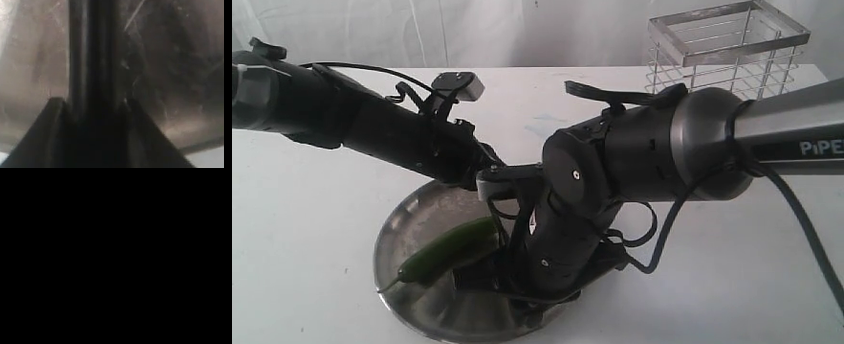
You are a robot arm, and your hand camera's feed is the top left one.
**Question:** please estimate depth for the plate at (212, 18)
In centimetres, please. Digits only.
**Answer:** 13.7

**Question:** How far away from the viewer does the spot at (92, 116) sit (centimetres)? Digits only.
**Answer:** 11.5

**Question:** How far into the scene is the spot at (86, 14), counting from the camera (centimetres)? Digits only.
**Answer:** 10.9

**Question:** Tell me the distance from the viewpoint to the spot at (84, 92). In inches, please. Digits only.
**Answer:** 4.5

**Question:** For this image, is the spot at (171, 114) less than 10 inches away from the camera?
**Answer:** yes

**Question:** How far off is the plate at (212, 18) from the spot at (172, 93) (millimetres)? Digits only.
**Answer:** 31

